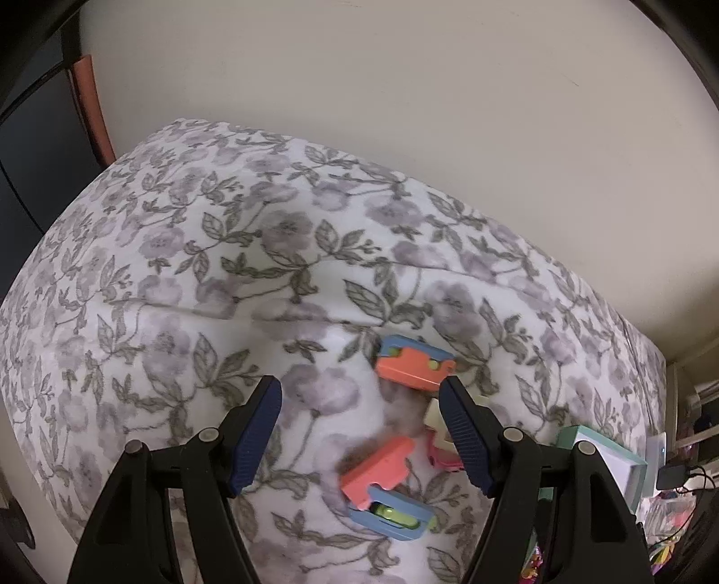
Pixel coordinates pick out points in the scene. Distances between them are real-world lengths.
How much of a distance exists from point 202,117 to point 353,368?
2.105ft

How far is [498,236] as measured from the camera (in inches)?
13.79

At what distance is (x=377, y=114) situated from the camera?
0.338m

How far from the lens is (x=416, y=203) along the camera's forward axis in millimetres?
355

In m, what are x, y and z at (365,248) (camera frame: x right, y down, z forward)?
(0.008, -0.069, 0.309)

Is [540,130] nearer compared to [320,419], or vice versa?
[320,419]

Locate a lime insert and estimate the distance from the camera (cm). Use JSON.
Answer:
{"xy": [397, 516], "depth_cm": 17.3}

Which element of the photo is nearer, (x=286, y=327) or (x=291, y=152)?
(x=286, y=327)

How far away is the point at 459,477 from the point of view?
20.8cm

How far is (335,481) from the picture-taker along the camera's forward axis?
197 mm

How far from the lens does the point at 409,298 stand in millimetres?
283

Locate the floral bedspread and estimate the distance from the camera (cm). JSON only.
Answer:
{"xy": [278, 252], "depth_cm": 29.3}

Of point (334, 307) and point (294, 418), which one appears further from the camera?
point (334, 307)

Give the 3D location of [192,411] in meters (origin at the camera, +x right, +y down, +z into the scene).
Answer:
(-0.149, 0.092, 0.205)

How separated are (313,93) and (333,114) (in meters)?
0.052

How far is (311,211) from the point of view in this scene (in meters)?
0.326

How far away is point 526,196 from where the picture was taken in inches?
12.80

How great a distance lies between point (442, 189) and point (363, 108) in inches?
6.94

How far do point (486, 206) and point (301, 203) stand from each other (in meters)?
0.272
